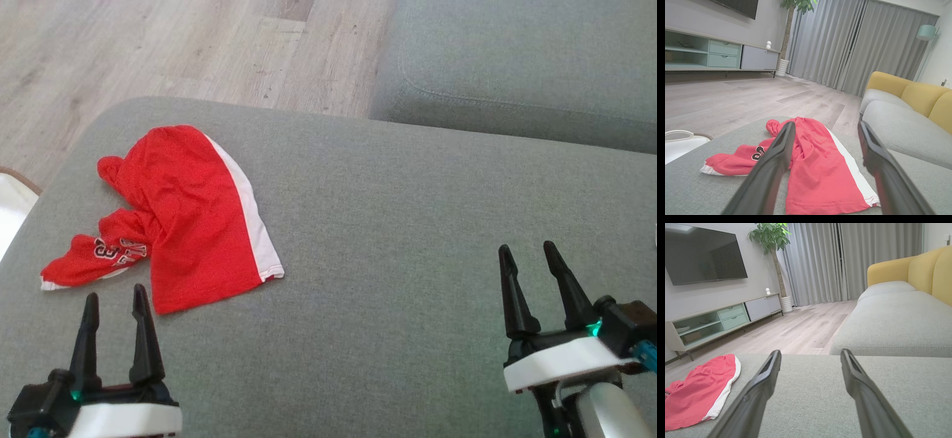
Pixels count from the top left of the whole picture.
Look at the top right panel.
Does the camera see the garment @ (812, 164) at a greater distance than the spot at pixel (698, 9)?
No
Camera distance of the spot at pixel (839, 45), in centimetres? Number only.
359.4
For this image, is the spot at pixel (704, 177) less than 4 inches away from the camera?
No
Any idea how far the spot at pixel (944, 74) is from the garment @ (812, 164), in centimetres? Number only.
261.8
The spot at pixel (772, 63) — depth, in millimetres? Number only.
2886
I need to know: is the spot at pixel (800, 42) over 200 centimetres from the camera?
Yes
